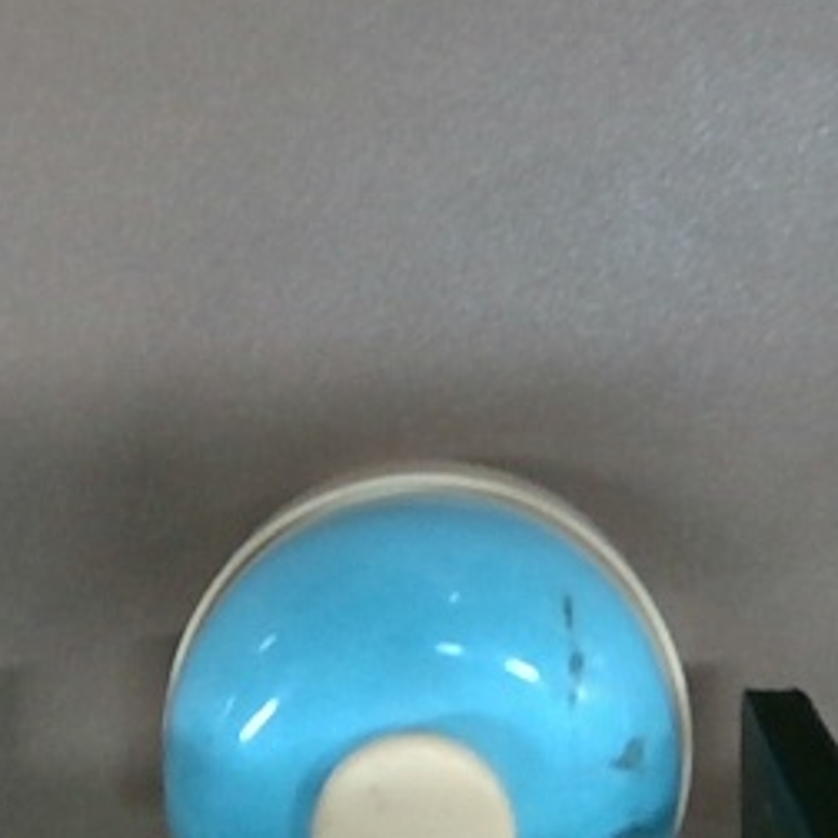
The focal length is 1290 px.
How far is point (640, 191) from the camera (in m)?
0.168
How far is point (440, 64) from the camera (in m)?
0.169
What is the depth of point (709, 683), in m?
0.164
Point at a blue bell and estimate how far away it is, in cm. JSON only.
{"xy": [430, 756], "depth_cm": 12.8}
